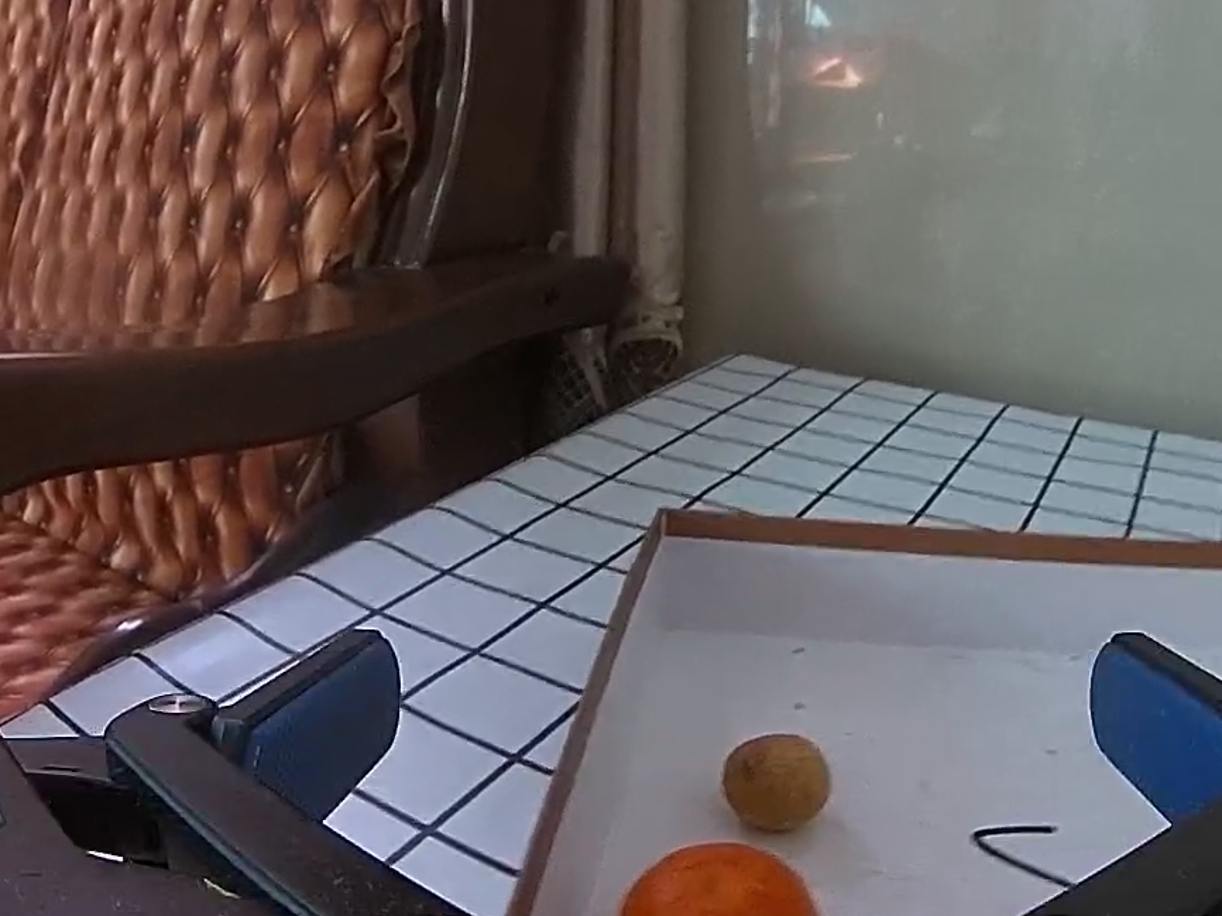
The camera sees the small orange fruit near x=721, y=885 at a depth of 20.1 centimetres.
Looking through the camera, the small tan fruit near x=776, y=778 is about 25.7 centimetres away.
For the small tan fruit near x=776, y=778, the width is 2.8 centimetres.
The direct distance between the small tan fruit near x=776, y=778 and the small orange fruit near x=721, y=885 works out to 5.8 centimetres.
